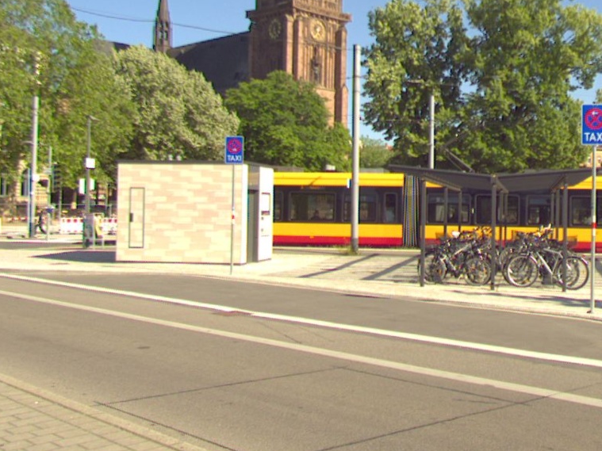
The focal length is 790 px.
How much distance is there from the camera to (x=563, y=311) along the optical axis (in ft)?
40.3

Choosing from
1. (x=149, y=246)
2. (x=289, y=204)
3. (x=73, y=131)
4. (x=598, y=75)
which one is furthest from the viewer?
(x=73, y=131)

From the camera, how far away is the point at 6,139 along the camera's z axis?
64034 millimetres

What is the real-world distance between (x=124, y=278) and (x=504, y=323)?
36.7 ft

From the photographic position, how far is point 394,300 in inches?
555

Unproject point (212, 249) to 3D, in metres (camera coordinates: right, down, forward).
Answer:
(-2.36, 0.64, 22.92)

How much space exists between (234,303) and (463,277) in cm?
534

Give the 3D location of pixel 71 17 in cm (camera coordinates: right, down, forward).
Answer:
(-1844, -1666, 6873)

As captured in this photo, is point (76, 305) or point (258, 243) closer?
point (76, 305)

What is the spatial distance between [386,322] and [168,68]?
6827cm

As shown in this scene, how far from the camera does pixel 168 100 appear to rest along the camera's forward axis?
240ft

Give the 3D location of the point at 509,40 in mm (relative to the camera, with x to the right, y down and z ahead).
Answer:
(15838, -13691, 58148)

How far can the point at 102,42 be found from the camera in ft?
232

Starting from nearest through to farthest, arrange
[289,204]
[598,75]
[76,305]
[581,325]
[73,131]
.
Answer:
[581,325] → [76,305] → [289,204] → [598,75] → [73,131]

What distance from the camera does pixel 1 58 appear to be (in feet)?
219

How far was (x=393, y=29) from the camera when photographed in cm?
6129

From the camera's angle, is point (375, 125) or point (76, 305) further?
point (375, 125)

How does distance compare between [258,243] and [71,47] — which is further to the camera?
[71,47]

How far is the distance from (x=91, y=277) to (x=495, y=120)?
45172 millimetres

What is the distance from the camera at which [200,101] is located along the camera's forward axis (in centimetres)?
7687

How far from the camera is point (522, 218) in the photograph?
31.5 meters

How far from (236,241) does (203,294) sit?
23.2 ft

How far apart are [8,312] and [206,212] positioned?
10481mm
